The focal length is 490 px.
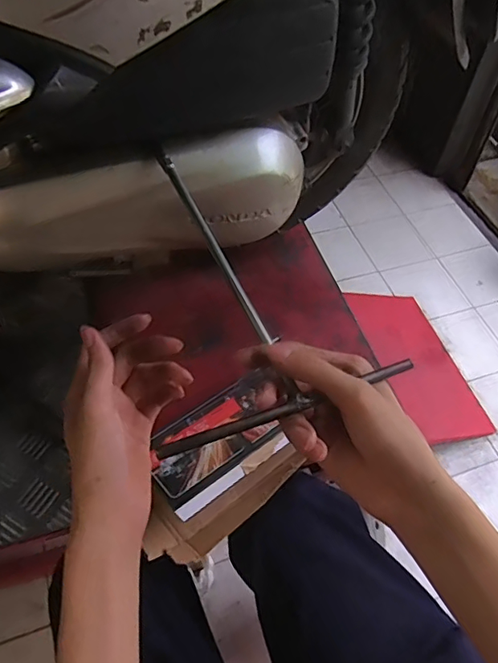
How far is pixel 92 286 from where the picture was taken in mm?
749

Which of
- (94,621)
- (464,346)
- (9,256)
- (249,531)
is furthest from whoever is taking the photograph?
(464,346)

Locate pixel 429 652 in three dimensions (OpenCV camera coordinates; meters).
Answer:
(0.164, 0.292, 0.447)

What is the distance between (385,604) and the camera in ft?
1.56

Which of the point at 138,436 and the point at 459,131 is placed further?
the point at 459,131

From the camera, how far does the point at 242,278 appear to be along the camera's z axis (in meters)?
0.80

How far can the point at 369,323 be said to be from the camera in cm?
128.8

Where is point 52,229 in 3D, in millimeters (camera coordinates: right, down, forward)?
(-178, -93, 446)

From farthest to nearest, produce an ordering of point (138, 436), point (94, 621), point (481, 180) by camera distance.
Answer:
point (481, 180)
point (138, 436)
point (94, 621)

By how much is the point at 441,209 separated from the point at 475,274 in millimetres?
306

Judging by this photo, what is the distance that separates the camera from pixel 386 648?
0.46m

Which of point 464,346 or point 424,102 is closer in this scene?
point 464,346

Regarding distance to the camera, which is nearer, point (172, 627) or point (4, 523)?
point (172, 627)

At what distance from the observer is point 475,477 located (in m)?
1.12

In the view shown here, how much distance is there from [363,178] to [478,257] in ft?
1.68

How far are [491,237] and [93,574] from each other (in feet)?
5.46

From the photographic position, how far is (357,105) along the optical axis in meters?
0.64

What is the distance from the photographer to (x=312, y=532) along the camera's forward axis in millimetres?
519

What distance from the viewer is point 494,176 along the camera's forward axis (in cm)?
193.3

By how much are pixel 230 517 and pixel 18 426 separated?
0.29m

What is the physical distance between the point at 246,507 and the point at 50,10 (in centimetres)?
45.6

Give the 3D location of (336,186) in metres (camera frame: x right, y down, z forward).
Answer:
(0.131, -0.217, 0.734)

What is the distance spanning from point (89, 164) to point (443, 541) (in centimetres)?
39.6
